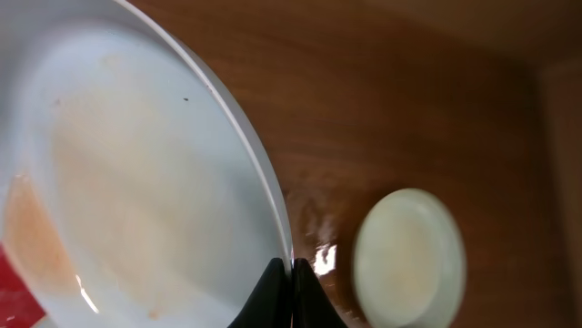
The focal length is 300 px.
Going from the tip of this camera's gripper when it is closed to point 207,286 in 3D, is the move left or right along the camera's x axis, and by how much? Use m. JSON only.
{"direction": "left", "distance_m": 0.033}

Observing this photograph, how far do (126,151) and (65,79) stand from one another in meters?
0.036

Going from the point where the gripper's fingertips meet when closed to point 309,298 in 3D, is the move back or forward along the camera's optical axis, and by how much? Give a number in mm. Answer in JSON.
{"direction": "back", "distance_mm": 29}

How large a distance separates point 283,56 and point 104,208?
0.907 feet

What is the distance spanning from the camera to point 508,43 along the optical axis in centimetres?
54.5

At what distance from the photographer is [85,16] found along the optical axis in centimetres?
9.9

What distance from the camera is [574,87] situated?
587mm

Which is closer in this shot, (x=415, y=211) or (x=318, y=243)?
(x=318, y=243)

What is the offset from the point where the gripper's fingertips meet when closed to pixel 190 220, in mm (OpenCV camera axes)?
(-38, -13, 19)

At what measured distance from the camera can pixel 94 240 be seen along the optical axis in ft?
0.433

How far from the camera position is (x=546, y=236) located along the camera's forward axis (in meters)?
0.543

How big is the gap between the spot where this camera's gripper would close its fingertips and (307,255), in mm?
234

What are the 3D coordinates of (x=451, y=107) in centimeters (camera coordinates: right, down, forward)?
(26.7, -9.0, 47.9)

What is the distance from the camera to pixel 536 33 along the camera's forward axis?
20.50 inches

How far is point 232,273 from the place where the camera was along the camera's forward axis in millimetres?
114

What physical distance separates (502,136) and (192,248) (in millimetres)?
604

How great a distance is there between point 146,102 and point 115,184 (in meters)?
0.040

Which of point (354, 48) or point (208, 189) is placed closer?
point (208, 189)

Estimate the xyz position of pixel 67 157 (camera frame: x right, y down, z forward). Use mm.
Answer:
(-94, -2, 124)

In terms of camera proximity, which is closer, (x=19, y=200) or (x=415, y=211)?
(x=19, y=200)

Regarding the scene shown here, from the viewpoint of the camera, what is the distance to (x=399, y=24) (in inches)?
17.97

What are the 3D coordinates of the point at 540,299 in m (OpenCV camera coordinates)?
(0.431, 0.233, 0.500)

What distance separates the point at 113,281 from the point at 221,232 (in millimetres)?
67

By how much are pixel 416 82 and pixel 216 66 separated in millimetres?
305

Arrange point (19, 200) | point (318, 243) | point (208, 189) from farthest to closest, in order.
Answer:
point (318, 243) → point (19, 200) → point (208, 189)

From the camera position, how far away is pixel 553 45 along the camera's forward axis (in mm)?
554

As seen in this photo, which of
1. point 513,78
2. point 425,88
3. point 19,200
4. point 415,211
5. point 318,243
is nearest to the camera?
point 19,200
